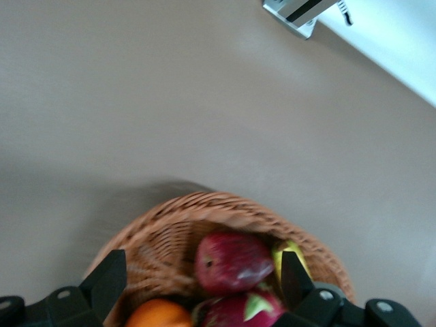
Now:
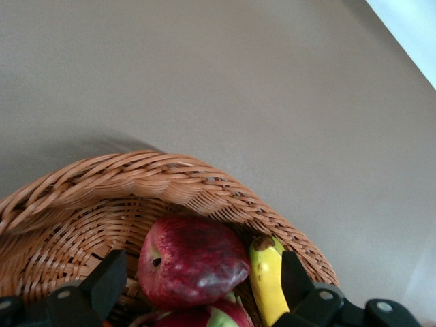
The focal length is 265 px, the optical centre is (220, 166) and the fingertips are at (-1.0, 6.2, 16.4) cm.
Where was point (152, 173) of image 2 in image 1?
[201, 207]
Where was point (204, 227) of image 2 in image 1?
[238, 238]
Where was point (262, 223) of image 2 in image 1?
[279, 232]
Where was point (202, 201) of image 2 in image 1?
[235, 220]
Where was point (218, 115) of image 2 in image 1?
[240, 153]
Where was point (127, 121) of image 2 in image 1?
[176, 168]
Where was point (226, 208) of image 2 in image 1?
[252, 223]
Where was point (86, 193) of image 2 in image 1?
[163, 224]
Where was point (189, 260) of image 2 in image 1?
[230, 261]
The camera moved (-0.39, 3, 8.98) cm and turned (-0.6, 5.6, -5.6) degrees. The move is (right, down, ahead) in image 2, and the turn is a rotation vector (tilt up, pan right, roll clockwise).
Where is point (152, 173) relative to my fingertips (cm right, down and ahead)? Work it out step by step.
Same point in image 1: (201, 207)
Lens distortion: small
Corrected for the turn = (201, 207) rotated by (0.6, -5.6, 5.6) degrees = (171, 201)
Parallax in y = 201 - 173 = 28 px
Pixels from centre = 201 - 166 = 35 px
Depth = (focal length × move down - pixels from centre × move ahead) / parallax = (265 × 3 - 35 × 8.98) / 28 = (795 - 314.3) / 28 = 480.7 / 28 = 17.2 cm
Right of the camera = (x - centre x) × depth / focal length = (152 - 220) × 17.2 / 265 = -4.4 cm
Down from the camera = (y - centre y) × depth / focal length = (173 - 166) × 17.2 / 265 = 0.5 cm
From the fingertips = (right, down, depth) - fingertips = (-4.4, 0.5, 17.2) - (-1.0, 6.2, 16.4) = (-3.4, -5.7, 0.8) cm
Between the fingers? no
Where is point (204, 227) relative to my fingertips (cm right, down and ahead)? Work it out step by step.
Same point in image 1: (238, 238)
Lens distortion: small
Corrected for the turn = (238, 238) rotated by (0.6, -5.6, 5.6) degrees = (205, 235)
Parallax in y = 235 - 227 = 8 px, too small to triangulate
Estimated depth ≈ 20.2 cm
Right of the camera = (x - centre x) × depth / focal length = (204 - 220) × 20.2 / 265 = -1.2 cm
Down from the camera = (y - centre y) × depth / focal length = (227 - 166) × 20.2 / 265 = 4.6 cm
From the fingertips = (right, down, depth) - fingertips = (-1.2, 4.6, 20.2) - (-1.0, 6.2, 16.4) = (-0.2, -1.6, 3.8) cm
Between the fingers? no
